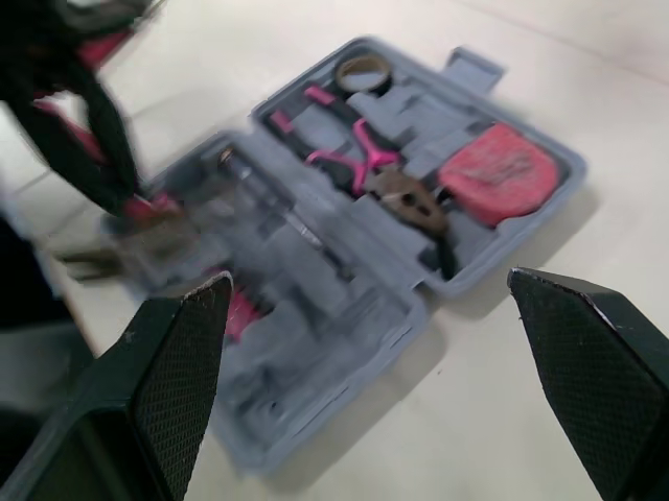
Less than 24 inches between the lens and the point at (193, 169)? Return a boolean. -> True
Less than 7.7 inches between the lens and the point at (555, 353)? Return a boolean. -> True
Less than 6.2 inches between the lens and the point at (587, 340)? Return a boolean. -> True
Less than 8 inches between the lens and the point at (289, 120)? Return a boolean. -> False
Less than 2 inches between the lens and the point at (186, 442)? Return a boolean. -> False
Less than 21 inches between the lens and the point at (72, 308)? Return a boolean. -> True
